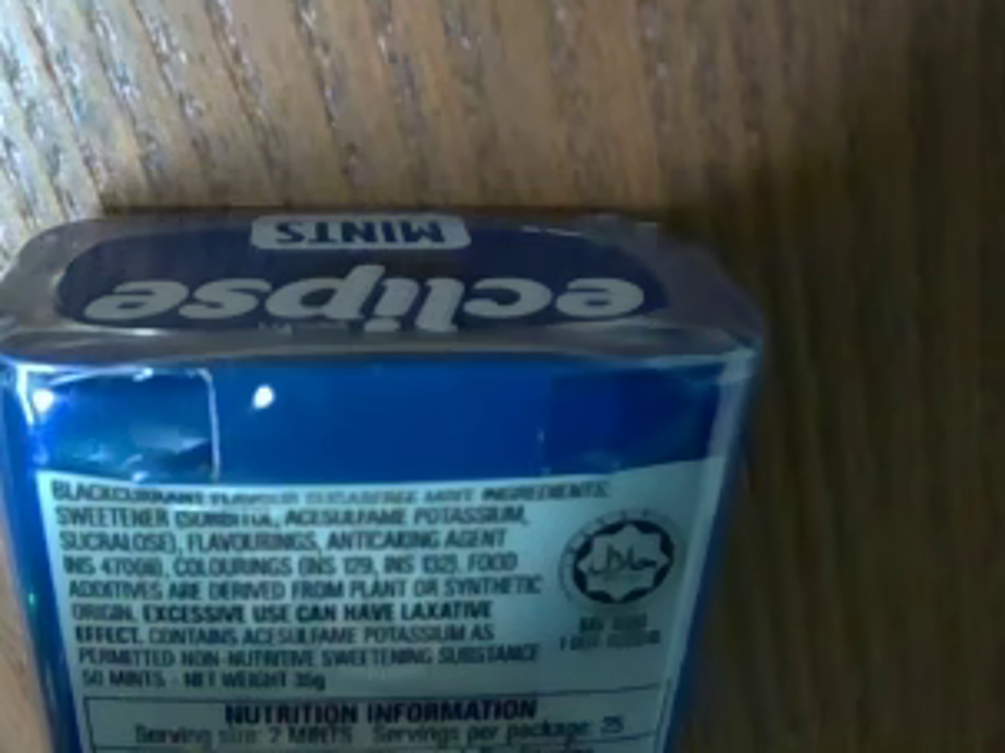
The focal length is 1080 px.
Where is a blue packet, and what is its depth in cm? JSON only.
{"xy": [373, 426], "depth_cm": 5.5}
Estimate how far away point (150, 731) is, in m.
0.063
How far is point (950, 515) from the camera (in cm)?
8.2
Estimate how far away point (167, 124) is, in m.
0.066
